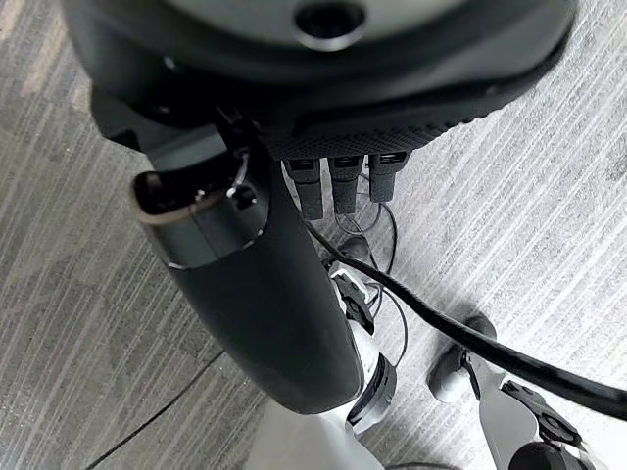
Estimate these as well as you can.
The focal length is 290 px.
Weighing the spot at [422, 220] against the spot at [317, 412] for camera distance, the nearer is the spot at [317, 412].
The distance between the lens and the spot at [48, 314] is seventy centimetres.
When the spot at [204, 234] and the spot at [527, 415] are compared by camera distance, the farther is the spot at [527, 415].
In this image, the depth of the spot at [409, 414] is roughly sixty-five centimetres.
Between the spot at [317, 412] and the spot at [478, 216], the distance is fifty-nine centimetres.
The distance between the lens and the spot at [478, 216] is fifty-eight centimetres.
